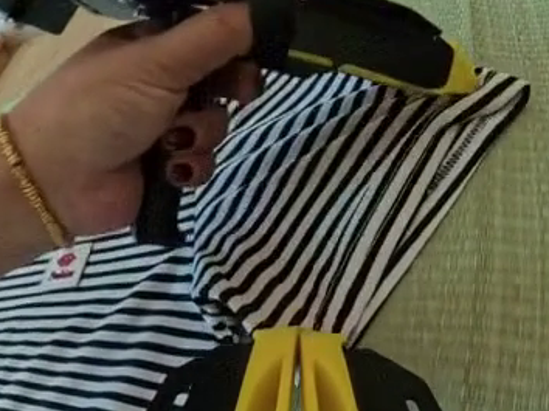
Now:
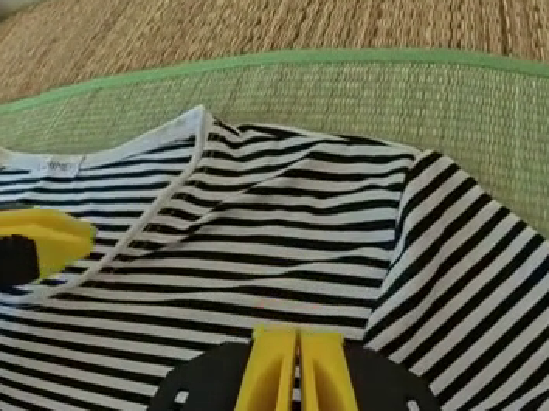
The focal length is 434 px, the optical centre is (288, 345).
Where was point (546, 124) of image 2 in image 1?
hidden
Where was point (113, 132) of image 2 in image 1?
hidden
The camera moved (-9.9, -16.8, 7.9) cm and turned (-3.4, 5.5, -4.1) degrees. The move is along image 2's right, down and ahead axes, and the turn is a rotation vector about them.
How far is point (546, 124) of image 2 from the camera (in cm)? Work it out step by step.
Same point in image 1: hidden, so can't triangulate
Estimated depth ≈ 19.7 cm
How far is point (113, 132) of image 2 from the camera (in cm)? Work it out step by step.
Same point in image 1: hidden, so can't triangulate
Estimated depth ≈ 29.2 cm
